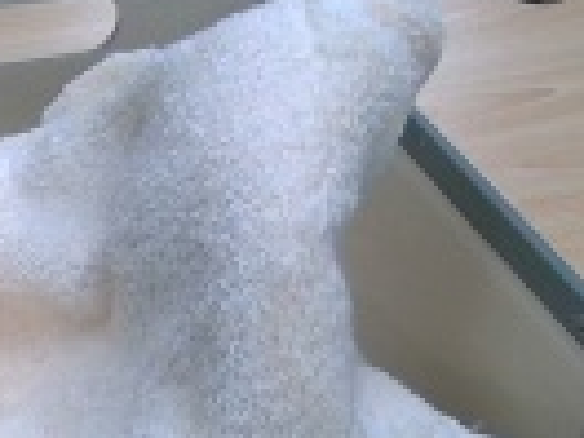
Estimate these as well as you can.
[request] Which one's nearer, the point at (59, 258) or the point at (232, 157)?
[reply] the point at (232, 157)
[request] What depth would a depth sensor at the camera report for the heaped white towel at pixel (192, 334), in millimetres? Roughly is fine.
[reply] about 169mm
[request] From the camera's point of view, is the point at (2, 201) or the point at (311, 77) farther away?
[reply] the point at (2, 201)
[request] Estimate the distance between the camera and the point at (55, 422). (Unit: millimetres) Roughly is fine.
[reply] about 195mm
